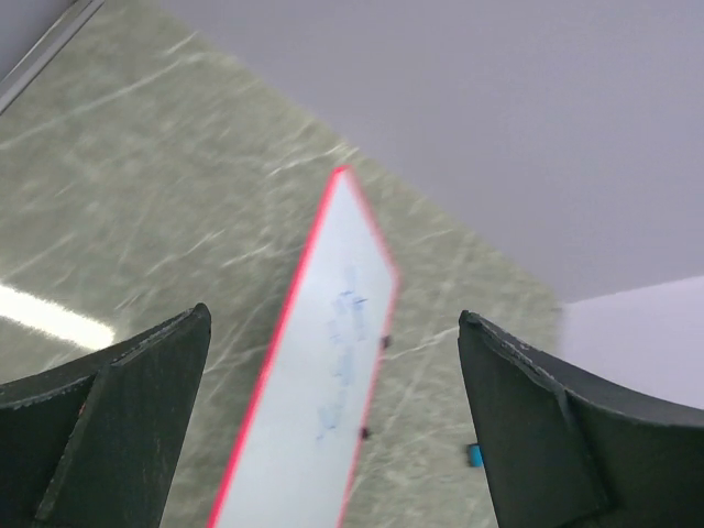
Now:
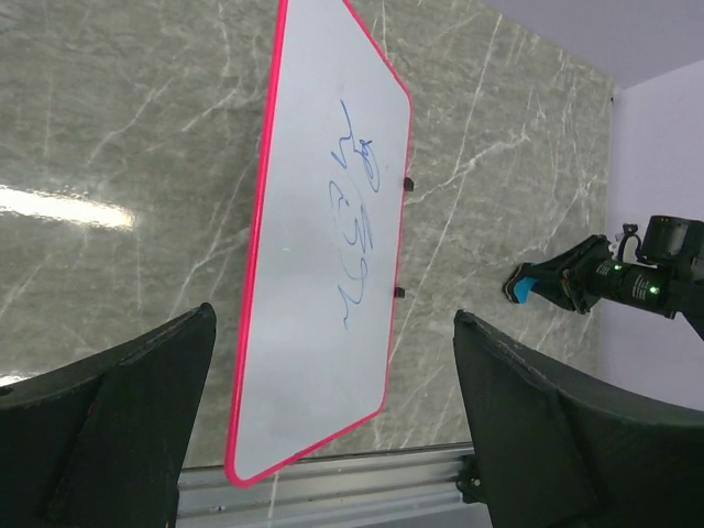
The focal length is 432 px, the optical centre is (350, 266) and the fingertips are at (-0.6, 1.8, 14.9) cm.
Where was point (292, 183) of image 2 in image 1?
[304, 316]
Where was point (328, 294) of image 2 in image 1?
[310, 411]
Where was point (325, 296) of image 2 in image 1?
[307, 412]
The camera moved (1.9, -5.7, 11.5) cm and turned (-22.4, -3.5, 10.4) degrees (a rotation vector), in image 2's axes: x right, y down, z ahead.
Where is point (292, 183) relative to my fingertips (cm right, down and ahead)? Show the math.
Same point in image 1: (304, 316)
Lens distortion: small
With the camera's turn undone = (304, 316) rotated by (22.4, 3.5, -10.4) degrees = (324, 150)
Parallax in y = 150 - 183 = -33 px
Pixels from centre = 150 - 266 = -116 px
Depth = (focal length × move down - pixels from centre × move ahead) / parallax = (432 × (-5.7) - (-116) × 11.5) / (-33) = (-2462.4 - (-1334)) / (-33) = -1128.4 / (-33) = 34.2 cm
Right of the camera = (x - centre x) × depth / focal length = (292 - 350) × 34.2 / 432 = -4.6 cm
Down from the camera = (y - centre y) × depth / focal length = (183 - 266) × 34.2 / 432 = -6.6 cm
From the fingertips = (right, down, depth) - fingertips = (-4.6, -6.6, 34.2) - (-0.6, 1.8, 14.9) = (-4.0, -8.4, 19.3) cm
Between the fingers? no
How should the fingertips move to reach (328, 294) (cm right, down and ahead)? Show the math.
Same point in image 1: (310, 411)
Lens distortion: small
With the camera's turn undone = (310, 411) rotated by (22.4, 3.5, -10.4) degrees = (348, 240)
Parallax in y = 240 - 294 = -54 px
Pixels from centre = 240 - 266 = -26 px
Depth = (focal length × move down - pixels from centre × move ahead) / parallax = (432 × (-5.7) - (-26) × 11.5) / (-54) = (-2462.4 - (-299)) / (-54) = -2163.4 / (-54) = 40.1 cm
Right of the camera = (x - centre x) × depth / focal length = (328 - 350) × 40.1 / 432 = -2.0 cm
Down from the camera = (y - centre y) × depth / focal length = (294 - 266) × 40.1 / 432 = 2.6 cm
From the fingertips = (right, down, depth) - fingertips = (-2.0, 2.6, 40.1) - (-0.6, 1.8, 14.9) = (-1.4, 0.8, 25.2) cm
Between the fingers? no
